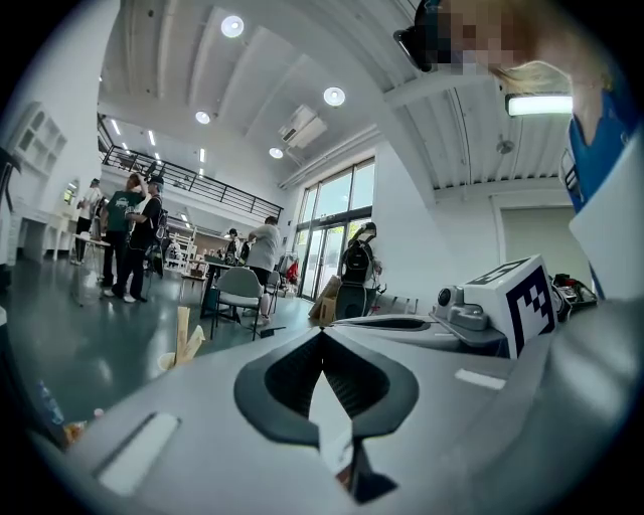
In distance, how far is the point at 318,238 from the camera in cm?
497.6

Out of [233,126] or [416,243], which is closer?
[416,243]

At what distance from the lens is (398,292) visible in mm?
2479

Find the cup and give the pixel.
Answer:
(169, 358)

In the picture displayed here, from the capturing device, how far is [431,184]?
6.756ft

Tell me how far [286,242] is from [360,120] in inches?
194.44

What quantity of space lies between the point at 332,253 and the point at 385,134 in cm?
337.3

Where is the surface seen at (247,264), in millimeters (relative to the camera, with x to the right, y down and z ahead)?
(-1043, 153, 2026)

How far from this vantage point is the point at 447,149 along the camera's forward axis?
1384 millimetres

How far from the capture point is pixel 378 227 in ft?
10.05

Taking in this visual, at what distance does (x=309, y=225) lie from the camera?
17.672ft

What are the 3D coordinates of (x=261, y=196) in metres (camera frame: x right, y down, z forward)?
(-2.598, -2.476, 6.158)

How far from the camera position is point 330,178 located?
5174 mm

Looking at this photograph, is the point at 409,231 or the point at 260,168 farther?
the point at 260,168

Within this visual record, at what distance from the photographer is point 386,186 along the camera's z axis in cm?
310.1

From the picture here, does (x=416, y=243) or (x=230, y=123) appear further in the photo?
(x=230, y=123)

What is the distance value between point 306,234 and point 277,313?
3299 millimetres

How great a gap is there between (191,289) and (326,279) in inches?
134.36
